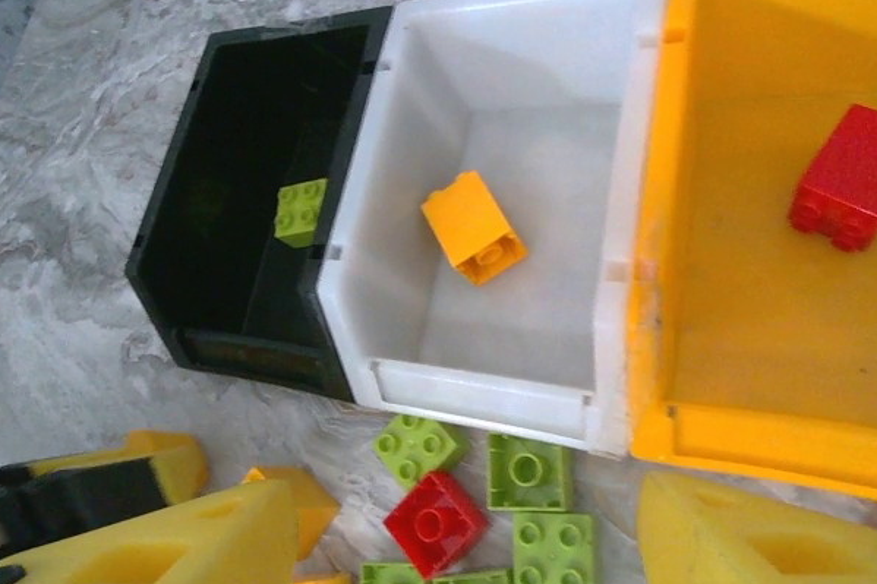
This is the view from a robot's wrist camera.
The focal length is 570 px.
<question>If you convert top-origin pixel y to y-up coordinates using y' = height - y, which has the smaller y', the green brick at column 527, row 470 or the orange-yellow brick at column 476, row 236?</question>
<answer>the green brick</answer>
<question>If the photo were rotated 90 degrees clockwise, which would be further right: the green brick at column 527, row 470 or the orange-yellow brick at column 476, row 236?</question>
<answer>the orange-yellow brick</answer>
